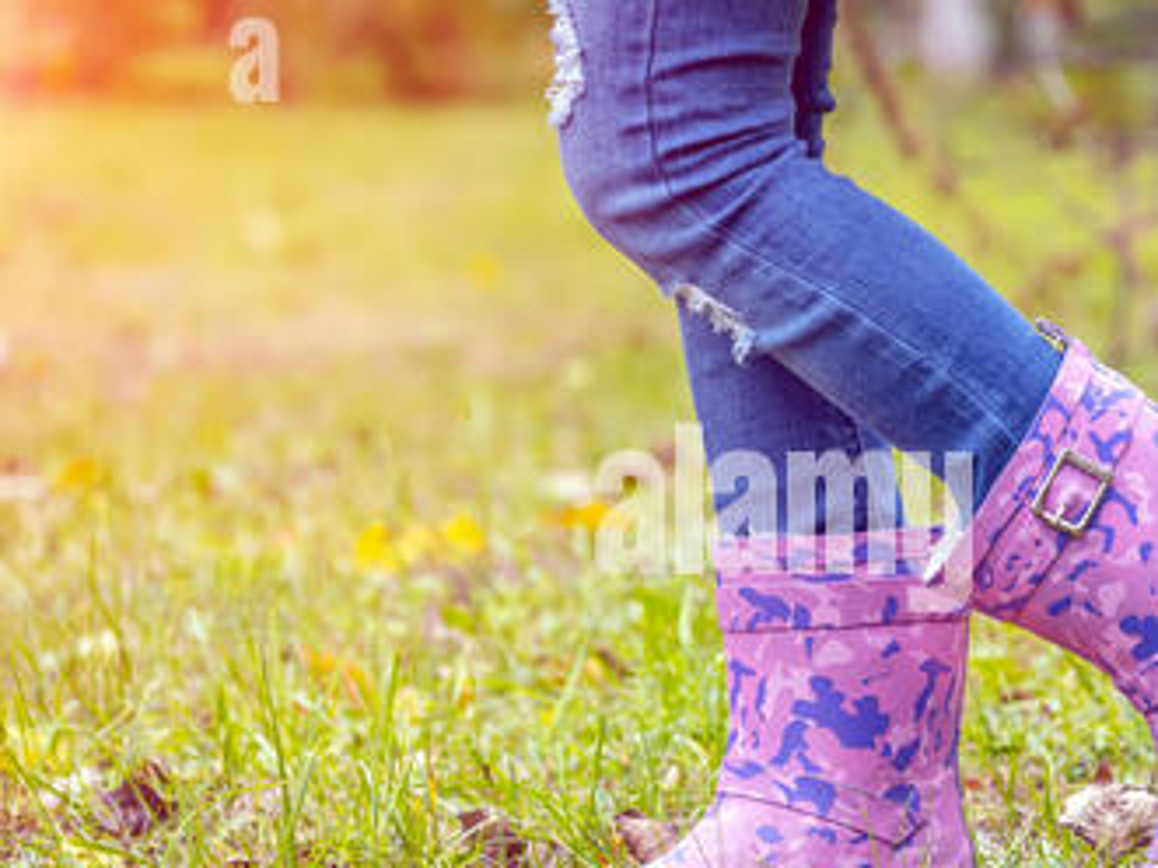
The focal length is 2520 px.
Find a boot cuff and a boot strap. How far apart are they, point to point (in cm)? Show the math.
Boot cuff: at (830, 582), depth ≈ 113.1 cm
Boot strap: at (837, 813), depth ≈ 114.7 cm
Offset in the image plane ≈ 10.5 cm
Depth offset = 114.7 - 113.1 = 1.6 cm
Straight-line distance = sqrt(offset in the image plane^2 + depth offset^2) = sqrt(10.5^2 + 1.6^2) = 10.6 cm
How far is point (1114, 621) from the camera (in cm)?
111.7
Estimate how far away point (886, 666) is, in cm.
113.8
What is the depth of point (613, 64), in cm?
106.5
